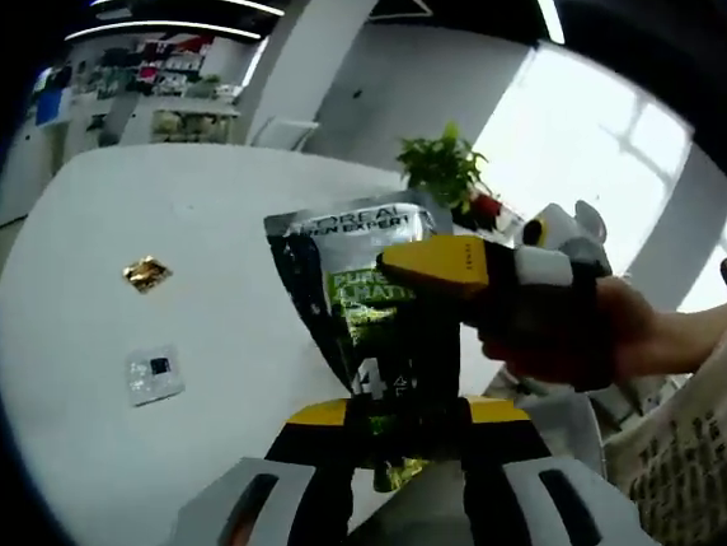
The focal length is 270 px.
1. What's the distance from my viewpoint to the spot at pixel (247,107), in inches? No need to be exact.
That's 85in.
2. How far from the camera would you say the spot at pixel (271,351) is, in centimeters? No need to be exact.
Its depth is about 30cm.
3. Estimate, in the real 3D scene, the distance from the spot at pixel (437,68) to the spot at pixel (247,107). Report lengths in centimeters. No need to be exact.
Best guess: 196cm.
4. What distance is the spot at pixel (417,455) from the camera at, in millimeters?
Depth: 99mm.
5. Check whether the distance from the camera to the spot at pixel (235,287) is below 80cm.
Yes.
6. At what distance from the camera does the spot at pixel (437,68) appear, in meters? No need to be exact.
Depth: 2.11m.
